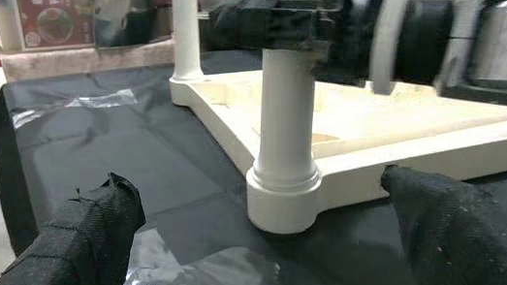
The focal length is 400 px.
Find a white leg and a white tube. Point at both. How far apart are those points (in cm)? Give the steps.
White leg: at (285, 178), depth: about 27.8 cm
White tube: at (188, 70), depth: about 57.5 cm
Offset in the image plane: about 17.0 cm
Depth offset = 57.5 - 27.8 = 29.7 cm
Distance = sqrt(offset in the image plane^2 + depth offset^2) = sqrt(17.0^2 + 29.7^2) = 34.2 cm
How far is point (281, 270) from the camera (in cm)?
25.6
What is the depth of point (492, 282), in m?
0.064
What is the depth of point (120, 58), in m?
1.144
